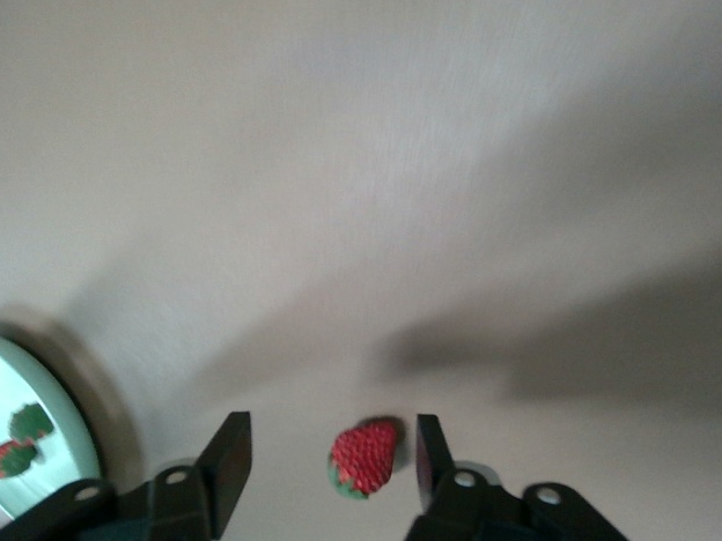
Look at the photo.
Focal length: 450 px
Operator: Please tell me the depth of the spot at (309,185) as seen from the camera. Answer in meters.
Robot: About 0.201 meters from the camera.
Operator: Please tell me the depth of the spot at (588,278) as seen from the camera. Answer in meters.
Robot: About 0.161 meters from the camera.
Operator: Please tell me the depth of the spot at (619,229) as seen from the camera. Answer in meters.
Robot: About 0.152 meters from the camera.
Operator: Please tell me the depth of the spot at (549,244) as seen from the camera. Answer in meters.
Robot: About 0.163 meters from the camera.
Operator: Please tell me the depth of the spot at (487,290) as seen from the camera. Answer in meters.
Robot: About 0.178 meters from the camera.
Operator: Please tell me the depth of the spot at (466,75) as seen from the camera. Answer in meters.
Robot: About 0.159 meters from the camera.
